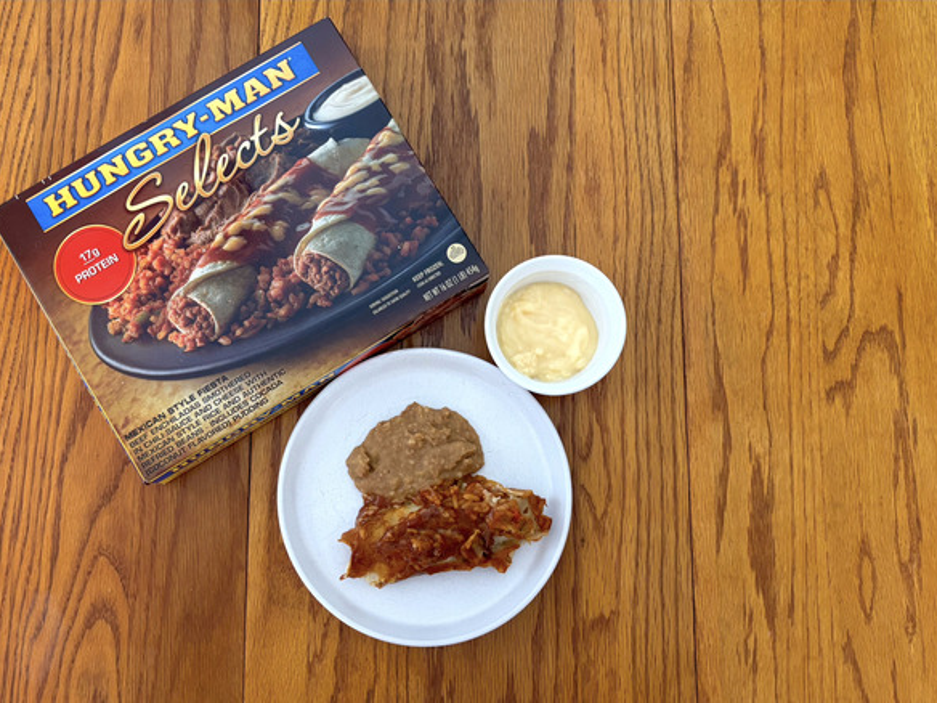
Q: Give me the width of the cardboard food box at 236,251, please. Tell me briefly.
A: Measured across, the cardboard food box at 236,251 comes to 0.249 m.
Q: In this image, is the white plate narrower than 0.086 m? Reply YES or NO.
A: NO
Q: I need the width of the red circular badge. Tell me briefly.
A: Measured across, the red circular badge comes to 0.048 m.
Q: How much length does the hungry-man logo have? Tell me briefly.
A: End to end, the hungry-man logo spans about 0.204 m.
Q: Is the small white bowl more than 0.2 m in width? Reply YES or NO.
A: NO
